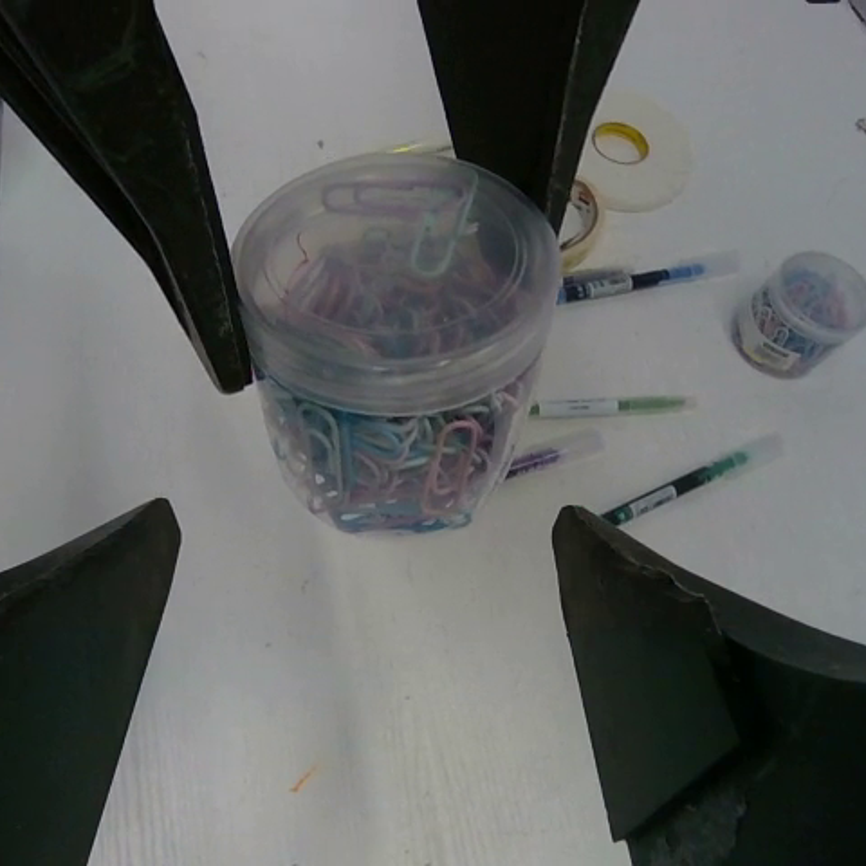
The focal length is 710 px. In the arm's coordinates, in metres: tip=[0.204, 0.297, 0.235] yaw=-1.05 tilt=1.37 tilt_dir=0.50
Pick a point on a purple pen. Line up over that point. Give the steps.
Purple pen: at (576, 446)
Spot straight below the gripper: (364, 522)
Offset right in the image ~ 0.136 m
Offset up in the image ~ 0.133 m
Image right, in the arm's axes = (cos(yaw), sin(yaw)) = (cos(-1.05), sin(-1.05)) = (0.498, -0.867)
Image up, in the arm's axes = (-sin(yaw), cos(yaw)) = (0.867, 0.498)
Move = offset right * image right + offset up * image up = 0.136 * (0.498, -0.867) + 0.133 * (0.867, 0.498) = (0.183, -0.052) m
Target = tip + move = (0.204, 0.297) + (0.183, -0.052) = (0.387, 0.245) m
Length of the move = sqrt(0.183**2 + (-0.052)**2) = 0.190 m
Lined up to begin with (within 0.02 m)? 0.190 >= 0.02, so no
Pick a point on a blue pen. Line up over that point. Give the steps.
Blue pen: at (596, 284)
Spot straight below the gripper: (364, 522)
Offset right in the image ~ 0.158 m
Offset up in the image ~ 0.245 m
Image right, in the arm's axes = (cos(yaw), sin(yaw)) = (cos(-1.05), sin(-1.05)) = (0.498, -0.867)
Image up, in the arm's axes = (-sin(yaw), cos(yaw)) = (0.867, 0.498)
Move = offset right * image right + offset up * image up = 0.158 * (0.498, -0.867) + 0.245 * (0.867, 0.498) = (0.291, -0.015) m
Target = tip + move = (0.204, 0.297) + (0.291, -0.015) = (0.495, 0.282) m
Length of the move = sqrt(0.291**2 + (-0.015)**2) = 0.291 m
Lined up to begin with (within 0.02 m)? 0.291 >= 0.02, so no
